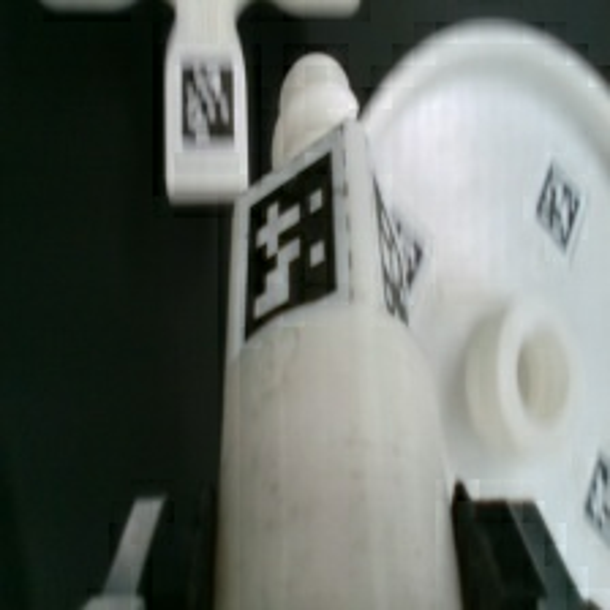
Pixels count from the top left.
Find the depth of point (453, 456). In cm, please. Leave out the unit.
20.4

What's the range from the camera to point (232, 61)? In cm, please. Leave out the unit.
17.1

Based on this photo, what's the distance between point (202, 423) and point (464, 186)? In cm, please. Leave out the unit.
14.3

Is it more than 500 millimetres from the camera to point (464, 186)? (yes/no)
no

